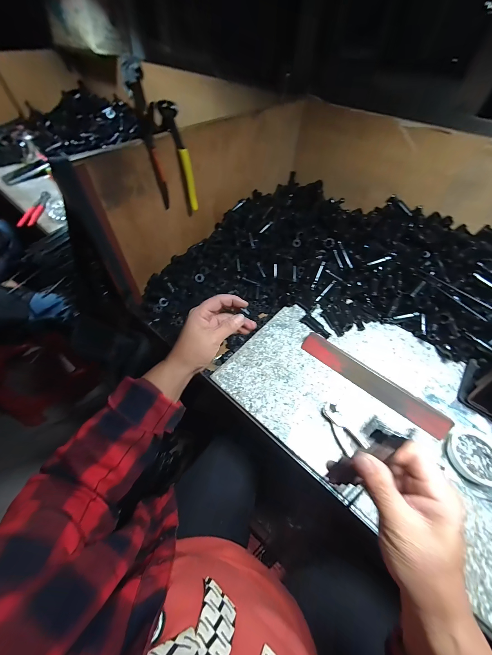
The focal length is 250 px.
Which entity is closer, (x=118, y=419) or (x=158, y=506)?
(x=118, y=419)

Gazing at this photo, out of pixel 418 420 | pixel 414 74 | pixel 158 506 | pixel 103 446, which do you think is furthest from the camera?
pixel 414 74

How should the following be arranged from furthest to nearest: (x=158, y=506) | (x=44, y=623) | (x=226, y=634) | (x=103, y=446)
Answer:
(x=158, y=506)
(x=103, y=446)
(x=226, y=634)
(x=44, y=623)

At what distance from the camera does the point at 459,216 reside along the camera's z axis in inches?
21.55

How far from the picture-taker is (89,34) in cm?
89.8

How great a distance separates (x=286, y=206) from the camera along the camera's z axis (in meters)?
0.652

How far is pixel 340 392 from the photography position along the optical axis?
1.411 ft

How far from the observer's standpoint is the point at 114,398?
31.3 cm

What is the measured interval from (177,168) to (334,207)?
0.446 m

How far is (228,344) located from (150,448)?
234mm

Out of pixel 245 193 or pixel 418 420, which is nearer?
pixel 418 420

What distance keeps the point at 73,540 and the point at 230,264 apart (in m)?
0.498

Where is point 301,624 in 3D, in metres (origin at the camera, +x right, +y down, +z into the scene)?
(0.077, 0.411, 0.339)

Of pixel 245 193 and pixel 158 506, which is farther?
pixel 245 193

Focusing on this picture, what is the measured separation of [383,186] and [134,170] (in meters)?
0.572

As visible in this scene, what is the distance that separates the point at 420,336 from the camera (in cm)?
50.7

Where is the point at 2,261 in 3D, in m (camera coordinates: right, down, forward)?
(-0.966, -0.264, 0.976)

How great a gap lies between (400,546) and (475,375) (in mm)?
411

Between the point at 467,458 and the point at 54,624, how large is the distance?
50.1 cm

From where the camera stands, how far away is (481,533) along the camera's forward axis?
32.1cm

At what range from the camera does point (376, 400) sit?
42.1cm

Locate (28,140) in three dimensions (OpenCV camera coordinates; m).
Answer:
(-0.834, -0.715, 0.940)

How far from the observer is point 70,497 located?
263 millimetres
